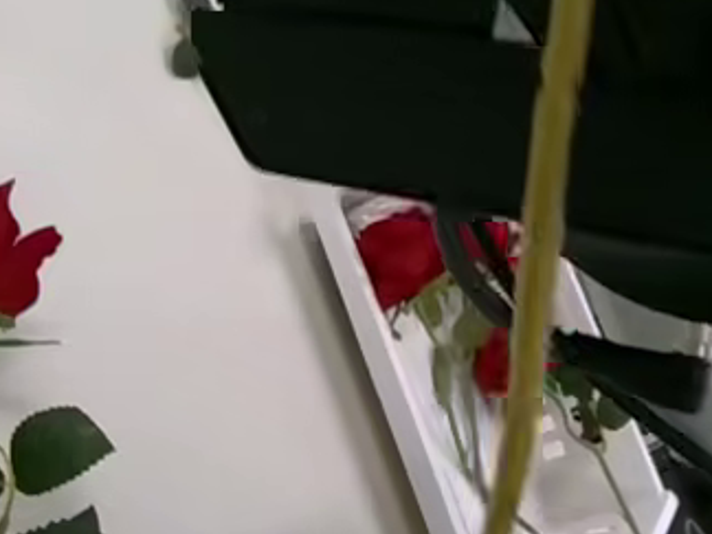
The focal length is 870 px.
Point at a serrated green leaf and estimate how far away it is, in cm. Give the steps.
Pixel: (51, 447)
Opposite edges: (39, 414), (72, 481)
Size in pixels = sqrt((72 - 39)**2 + (481 - 414)**2) = 75 px
Physical size ~ 3.0 cm
Distance from the camera = focal length * physical size / size in pixels = 870 * 3.0 / 75 = 34.8 cm
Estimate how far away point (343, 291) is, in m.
0.632
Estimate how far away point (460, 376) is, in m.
0.746
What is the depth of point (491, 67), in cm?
9.6
